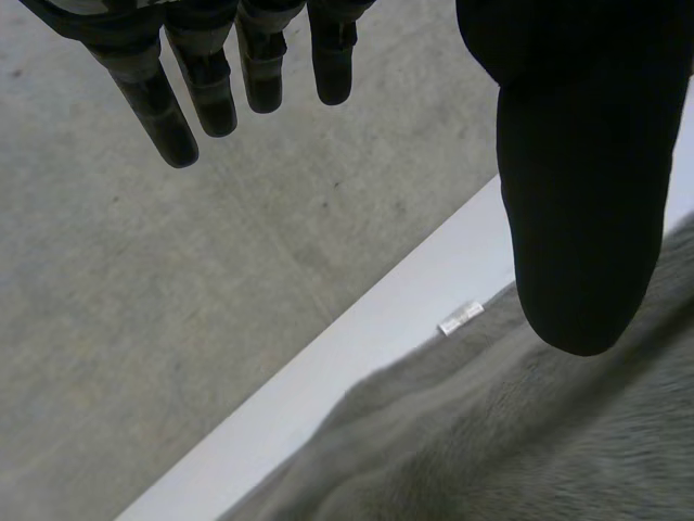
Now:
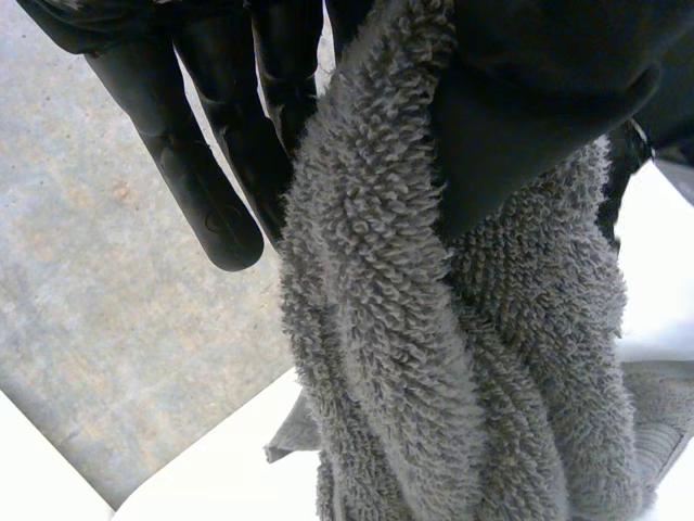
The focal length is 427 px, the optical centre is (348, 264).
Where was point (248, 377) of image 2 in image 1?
[170, 435]
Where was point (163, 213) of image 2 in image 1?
[36, 216]
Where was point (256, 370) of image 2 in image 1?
[180, 425]
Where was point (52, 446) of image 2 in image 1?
out of view
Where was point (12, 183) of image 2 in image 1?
out of view
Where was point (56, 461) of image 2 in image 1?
out of view
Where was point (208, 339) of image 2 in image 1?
[110, 389]
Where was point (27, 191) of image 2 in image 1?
out of view
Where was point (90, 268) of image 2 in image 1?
out of view
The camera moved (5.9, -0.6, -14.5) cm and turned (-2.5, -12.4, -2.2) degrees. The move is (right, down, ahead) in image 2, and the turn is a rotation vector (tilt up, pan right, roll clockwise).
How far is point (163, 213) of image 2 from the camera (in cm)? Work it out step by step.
Match in image 1: (36, 216)
Lens distortion: small
With the camera's turn undone = (36, 216) rotated by (2.5, 12.4, 2.2) degrees = (161, 195)
Parallax in y = 195 - 213 = -18 px
Pixels from centre = 195 - 264 = -69 px
Depth = (focal length * move down - pixels from centre * move ahead) / parallax = (427 * (-0.6) - (-69) * (-14.5)) / (-18) = (-256.2 - 1000.5) / (-18) = -1256.7 / (-18) = 69.8 cm
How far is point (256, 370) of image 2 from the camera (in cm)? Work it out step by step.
Match in image 1: (180, 425)
Lens distortion: small
With the camera's turn undone = (180, 425) rotated by (2.5, 12.4, 2.2) degrees = (276, 391)
Parallax in y = 391 - 370 = 21 px
Pixels from centre = 391 - 264 = 127 px
Depth = (focal length * move down - pixels from centre * move ahead) / parallax = (427 * (-0.6) - 127 * (-14.5)) / 21 = (-256.2 - (-1841.5)) / 21 = 1585.3 / 21 = 75.5 cm
